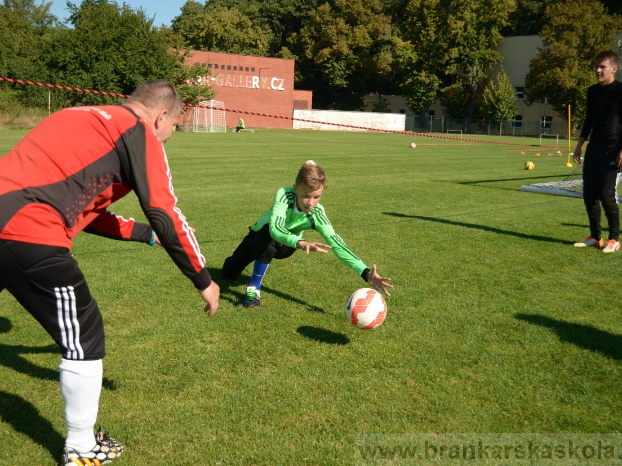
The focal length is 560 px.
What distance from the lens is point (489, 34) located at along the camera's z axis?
60.6 m

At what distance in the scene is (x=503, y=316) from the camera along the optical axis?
17.2ft

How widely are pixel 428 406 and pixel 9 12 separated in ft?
219

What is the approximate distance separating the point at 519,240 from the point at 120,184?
6.92 meters

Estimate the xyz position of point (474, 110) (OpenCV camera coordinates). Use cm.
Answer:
(1814, -1364, 6269)

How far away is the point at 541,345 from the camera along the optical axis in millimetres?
4601

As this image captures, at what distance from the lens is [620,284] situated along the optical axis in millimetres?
6305

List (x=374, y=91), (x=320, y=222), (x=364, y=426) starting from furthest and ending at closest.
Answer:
(x=374, y=91), (x=320, y=222), (x=364, y=426)

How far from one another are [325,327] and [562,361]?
1899mm

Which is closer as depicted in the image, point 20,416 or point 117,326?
point 20,416

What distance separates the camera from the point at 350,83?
70740 mm

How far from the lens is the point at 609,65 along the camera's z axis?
7.41 m

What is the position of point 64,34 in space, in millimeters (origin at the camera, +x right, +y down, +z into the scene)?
(-19267, -15519, 43369)

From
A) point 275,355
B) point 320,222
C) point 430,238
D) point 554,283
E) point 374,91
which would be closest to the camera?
point 275,355

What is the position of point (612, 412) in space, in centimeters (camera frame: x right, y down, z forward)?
(191, 114, 359)

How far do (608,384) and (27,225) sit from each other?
3830 mm

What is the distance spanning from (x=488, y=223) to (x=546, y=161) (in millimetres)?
16372

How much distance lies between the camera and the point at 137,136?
265cm

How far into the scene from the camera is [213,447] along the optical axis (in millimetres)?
3115

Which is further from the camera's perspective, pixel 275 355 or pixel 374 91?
pixel 374 91

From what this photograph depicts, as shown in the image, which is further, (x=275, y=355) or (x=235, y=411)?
(x=275, y=355)

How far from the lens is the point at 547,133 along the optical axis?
57911 mm

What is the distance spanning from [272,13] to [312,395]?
79.7 meters
